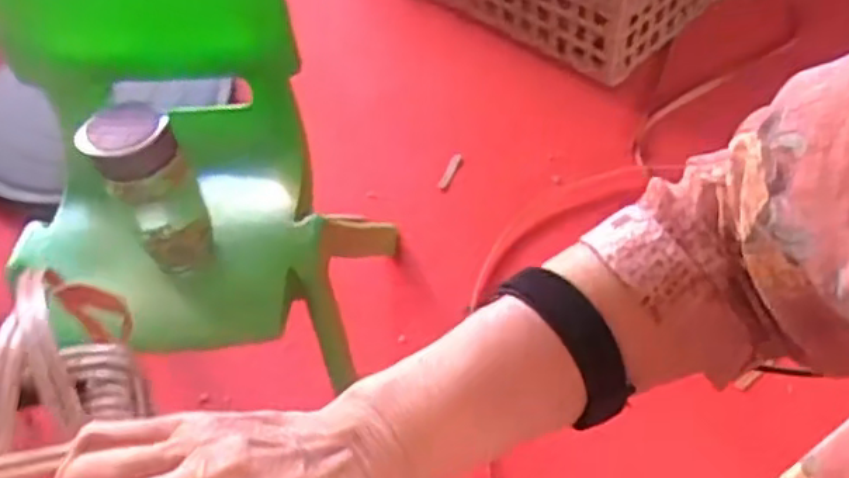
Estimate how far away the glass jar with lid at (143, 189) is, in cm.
83.3
